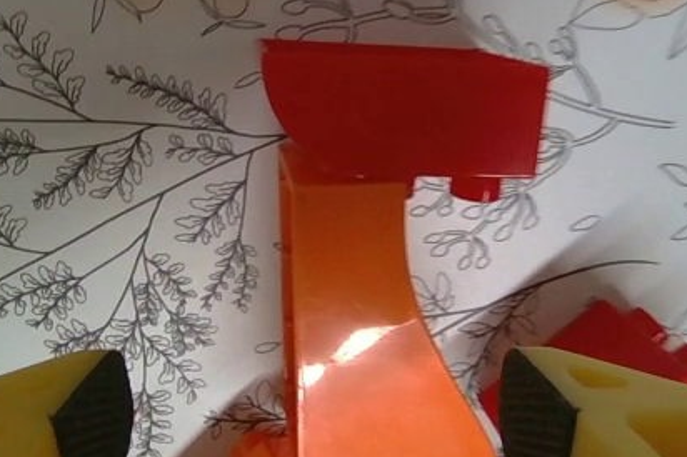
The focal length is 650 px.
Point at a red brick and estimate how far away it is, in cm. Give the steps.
Pixel: (407, 109)
Edges: (266, 94), (540, 134)
Size in the image = sqrt((540 - 266)^2 + (134 - 94)^2) = 277 px
Actual size: about 4.6 cm
Distance from the camera = focal length * actual size / size in the image = 650 * 4.6 / 277 = 10.8 cm
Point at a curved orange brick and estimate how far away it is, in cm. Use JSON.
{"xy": [357, 356], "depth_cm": 11.2}
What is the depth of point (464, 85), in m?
0.104
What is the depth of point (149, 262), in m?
0.138
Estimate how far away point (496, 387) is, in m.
0.152
